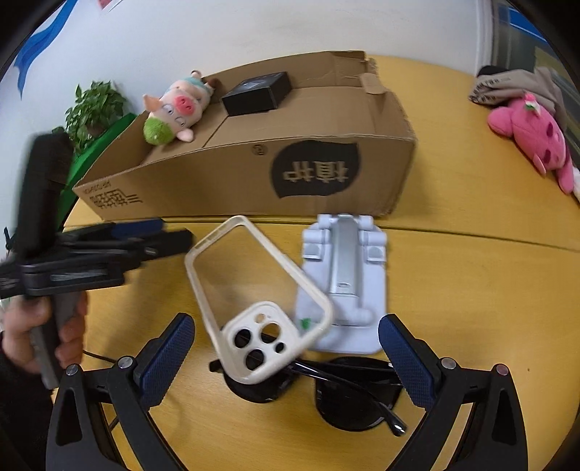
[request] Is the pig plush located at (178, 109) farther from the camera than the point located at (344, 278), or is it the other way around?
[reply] The farther one is the pig plush.
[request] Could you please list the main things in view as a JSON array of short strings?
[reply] ["cardboard box", "small black box", "plush toys", "phone case", "white plastic device", "grey cloth", "green plant", "wooden table", "gripper fingers", "hand holding a black device"]
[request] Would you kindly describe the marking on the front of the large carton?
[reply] A dark oval with lettering
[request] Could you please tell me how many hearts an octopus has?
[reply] Three hearts
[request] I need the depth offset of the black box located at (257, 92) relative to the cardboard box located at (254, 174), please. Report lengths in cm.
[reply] My estimate is 13.2cm.
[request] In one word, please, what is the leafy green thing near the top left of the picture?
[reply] Plant
